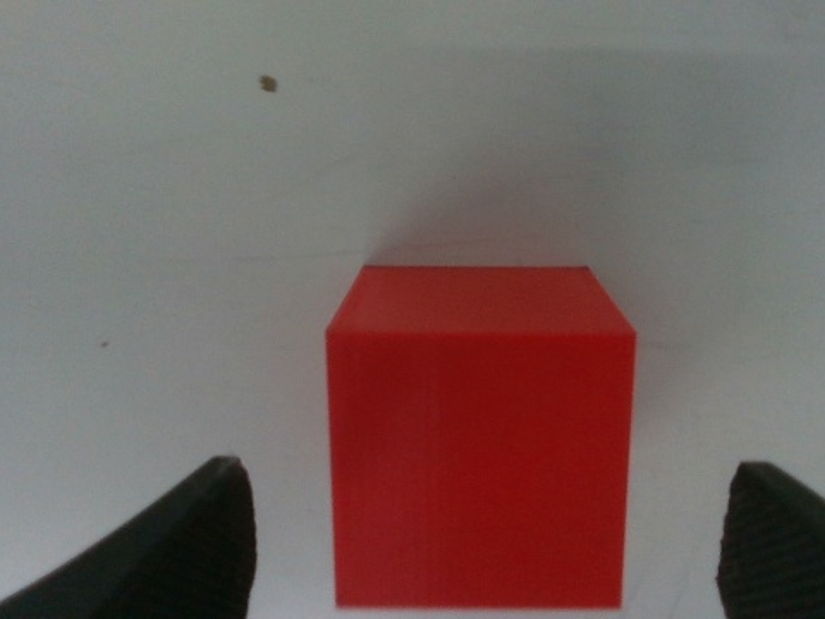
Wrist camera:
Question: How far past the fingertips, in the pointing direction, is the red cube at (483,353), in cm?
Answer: Approximately 1.1 cm.

